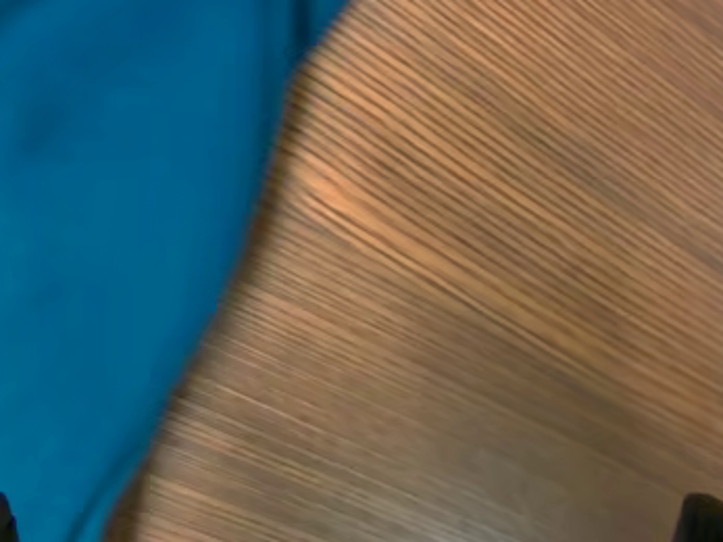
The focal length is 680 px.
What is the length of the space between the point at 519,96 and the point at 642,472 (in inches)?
5.13

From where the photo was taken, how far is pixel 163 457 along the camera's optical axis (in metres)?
0.201

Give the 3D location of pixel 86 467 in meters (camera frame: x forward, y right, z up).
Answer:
(0.181, -0.075, -0.054)

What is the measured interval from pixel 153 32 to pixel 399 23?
0.212 feet

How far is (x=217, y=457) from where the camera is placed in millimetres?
203

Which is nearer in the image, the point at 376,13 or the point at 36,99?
the point at 36,99

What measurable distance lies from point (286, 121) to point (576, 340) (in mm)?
109

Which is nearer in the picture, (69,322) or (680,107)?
(69,322)

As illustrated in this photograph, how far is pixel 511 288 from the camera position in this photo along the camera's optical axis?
202 mm

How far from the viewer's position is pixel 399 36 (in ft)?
0.591

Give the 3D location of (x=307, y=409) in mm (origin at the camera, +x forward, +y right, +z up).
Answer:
(203, -16, -42)

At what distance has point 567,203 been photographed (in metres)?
0.197

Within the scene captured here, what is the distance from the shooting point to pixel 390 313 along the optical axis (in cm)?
19.9

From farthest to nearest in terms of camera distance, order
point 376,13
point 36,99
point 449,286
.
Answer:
1. point 449,286
2. point 376,13
3. point 36,99

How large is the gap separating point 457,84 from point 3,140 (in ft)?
0.380

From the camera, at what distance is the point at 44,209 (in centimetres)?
16.4

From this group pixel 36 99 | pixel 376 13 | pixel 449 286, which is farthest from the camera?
pixel 449 286

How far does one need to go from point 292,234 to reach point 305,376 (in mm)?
43

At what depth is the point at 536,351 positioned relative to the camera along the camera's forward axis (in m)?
0.208

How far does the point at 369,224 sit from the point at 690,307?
0.105 m

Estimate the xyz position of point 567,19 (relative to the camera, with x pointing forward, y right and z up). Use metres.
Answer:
(0.185, 0.056, 0.068)

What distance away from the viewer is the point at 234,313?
7.60 inches

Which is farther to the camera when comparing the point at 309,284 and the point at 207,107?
the point at 309,284
